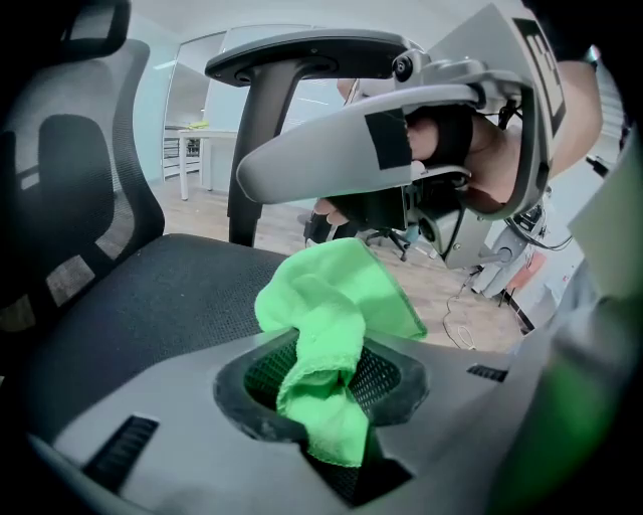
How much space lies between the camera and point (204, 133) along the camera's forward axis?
104.6 centimetres

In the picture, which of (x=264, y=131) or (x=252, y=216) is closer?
(x=264, y=131)

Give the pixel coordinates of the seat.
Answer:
(151,302)

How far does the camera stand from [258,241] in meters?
1.179

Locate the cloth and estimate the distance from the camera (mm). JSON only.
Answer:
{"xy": [323, 331], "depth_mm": 94}

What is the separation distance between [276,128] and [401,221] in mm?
187

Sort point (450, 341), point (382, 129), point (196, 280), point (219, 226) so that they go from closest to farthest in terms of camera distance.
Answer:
1. point (382, 129)
2. point (196, 280)
3. point (450, 341)
4. point (219, 226)

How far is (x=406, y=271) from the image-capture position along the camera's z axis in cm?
147.9

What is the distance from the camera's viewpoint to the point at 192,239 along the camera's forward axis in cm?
20.7

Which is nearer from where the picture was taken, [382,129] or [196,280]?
[382,129]

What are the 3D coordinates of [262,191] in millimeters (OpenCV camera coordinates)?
(-28, -29, 63)

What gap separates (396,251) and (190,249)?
6.223ft

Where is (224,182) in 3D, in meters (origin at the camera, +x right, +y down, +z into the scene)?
(-1.407, -1.032, 1.816)

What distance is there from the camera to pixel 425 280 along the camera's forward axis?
1.430 m

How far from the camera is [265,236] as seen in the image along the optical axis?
49.60 inches

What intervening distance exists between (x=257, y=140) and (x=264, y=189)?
0.165 metres

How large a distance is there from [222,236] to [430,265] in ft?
7.484

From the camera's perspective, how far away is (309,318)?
101 mm

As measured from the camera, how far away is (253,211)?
21.8 cm
